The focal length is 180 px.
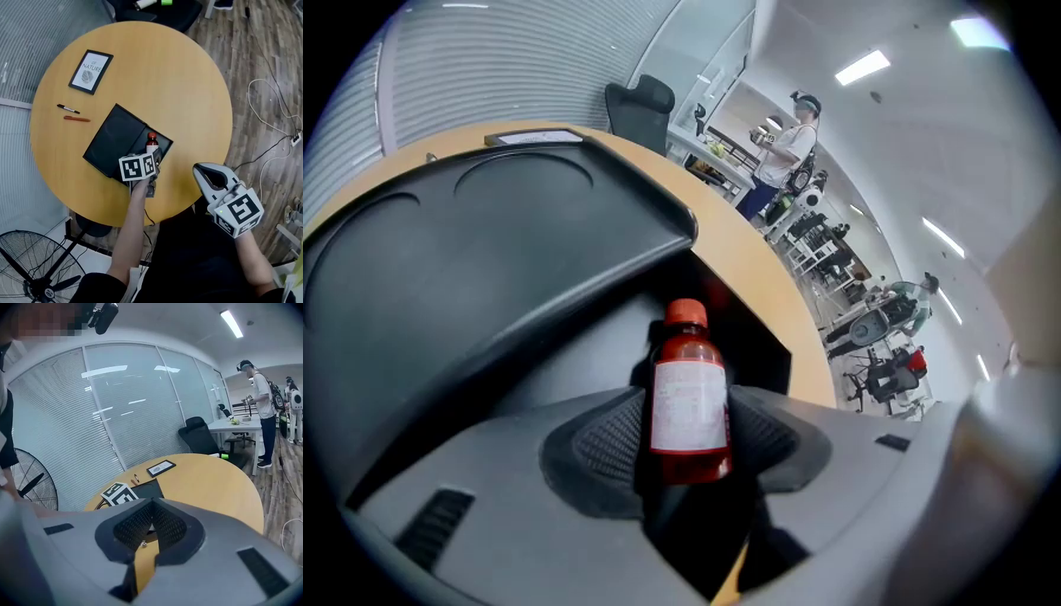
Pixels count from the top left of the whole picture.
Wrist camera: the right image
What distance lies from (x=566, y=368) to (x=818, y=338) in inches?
16.06

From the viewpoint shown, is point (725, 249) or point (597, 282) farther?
point (725, 249)

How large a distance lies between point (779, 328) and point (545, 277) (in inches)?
11.07

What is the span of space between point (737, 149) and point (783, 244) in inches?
92.36

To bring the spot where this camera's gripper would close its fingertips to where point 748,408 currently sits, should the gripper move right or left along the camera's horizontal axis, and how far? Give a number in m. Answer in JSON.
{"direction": "right", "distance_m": 0.021}

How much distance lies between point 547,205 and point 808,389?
13.24 inches

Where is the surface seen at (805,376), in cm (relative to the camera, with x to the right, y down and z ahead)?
(18.0, 11.1, 22.3)

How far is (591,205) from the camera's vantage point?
0.295 feet

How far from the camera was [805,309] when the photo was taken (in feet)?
1.141

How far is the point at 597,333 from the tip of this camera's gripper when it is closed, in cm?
7.2

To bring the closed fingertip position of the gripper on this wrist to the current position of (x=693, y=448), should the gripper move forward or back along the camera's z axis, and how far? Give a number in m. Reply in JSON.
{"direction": "back", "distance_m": 0.041}

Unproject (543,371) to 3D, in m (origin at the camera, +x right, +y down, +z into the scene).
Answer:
(-0.079, 0.039, 0.082)

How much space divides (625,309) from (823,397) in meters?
0.316

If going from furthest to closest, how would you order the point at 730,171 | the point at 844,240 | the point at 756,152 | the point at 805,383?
the point at 844,240, the point at 756,152, the point at 730,171, the point at 805,383

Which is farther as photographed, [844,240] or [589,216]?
[844,240]

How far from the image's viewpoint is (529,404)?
70 millimetres

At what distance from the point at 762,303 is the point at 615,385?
9.25 inches

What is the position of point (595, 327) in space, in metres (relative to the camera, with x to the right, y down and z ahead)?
(-0.059, 0.017, 0.110)

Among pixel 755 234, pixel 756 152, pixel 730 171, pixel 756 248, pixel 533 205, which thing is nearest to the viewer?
pixel 533 205

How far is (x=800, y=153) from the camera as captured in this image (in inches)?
38.67

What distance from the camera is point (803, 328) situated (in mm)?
293

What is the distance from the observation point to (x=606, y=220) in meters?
0.089

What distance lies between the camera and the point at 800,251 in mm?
3304

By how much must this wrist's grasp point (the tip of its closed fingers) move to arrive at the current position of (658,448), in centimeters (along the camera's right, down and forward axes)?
(-2.1, 1.7, -3.8)

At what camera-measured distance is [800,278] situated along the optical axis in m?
2.908

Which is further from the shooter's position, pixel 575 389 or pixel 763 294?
pixel 763 294

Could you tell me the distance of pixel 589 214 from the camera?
0.087m
